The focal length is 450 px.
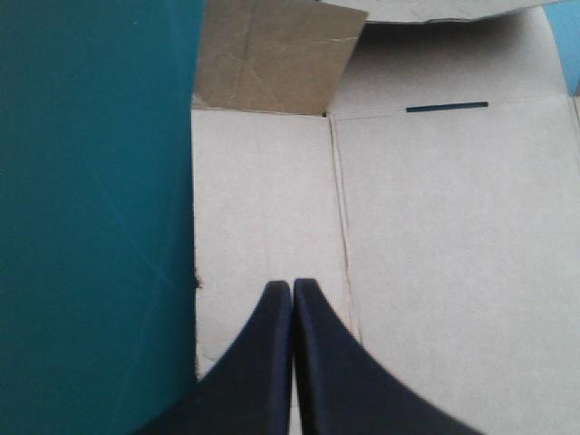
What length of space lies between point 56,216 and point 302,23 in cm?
20.9

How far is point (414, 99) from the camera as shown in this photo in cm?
32.7

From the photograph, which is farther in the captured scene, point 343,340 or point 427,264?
point 427,264

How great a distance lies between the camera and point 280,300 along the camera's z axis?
0.102 metres

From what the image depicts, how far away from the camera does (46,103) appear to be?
1.099ft

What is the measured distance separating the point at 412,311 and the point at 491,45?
20.4cm

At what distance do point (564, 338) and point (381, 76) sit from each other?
0.692 ft

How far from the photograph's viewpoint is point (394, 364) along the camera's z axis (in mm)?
281

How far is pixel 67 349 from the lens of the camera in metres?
0.288

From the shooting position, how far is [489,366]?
0.916ft

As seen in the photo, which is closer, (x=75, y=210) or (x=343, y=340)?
(x=343, y=340)

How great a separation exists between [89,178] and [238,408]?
0.949 ft

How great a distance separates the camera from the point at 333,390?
6.9 centimetres

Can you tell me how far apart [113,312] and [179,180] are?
0.097 m

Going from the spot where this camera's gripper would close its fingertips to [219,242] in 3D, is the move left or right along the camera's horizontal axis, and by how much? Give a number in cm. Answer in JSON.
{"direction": "left", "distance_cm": 4.6}

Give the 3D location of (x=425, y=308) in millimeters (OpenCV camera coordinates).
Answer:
(89, 73, 289)

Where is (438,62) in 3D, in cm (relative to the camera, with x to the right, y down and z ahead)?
(11.2, -9.8, 33.3)

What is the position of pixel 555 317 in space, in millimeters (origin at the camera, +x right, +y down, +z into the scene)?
(170, 77, 286)

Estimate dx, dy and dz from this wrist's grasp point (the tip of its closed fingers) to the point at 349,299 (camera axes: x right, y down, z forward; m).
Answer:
(0.039, 0.036, 0.170)

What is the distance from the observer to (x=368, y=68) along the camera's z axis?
1.097 feet

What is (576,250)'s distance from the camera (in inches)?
11.63

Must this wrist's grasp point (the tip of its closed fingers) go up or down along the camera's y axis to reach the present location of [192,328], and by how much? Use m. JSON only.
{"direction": "down", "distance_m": 0.054}

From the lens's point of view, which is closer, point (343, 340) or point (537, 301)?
point (343, 340)

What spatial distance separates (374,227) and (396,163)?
4.8 cm

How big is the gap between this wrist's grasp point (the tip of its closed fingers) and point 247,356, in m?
0.041
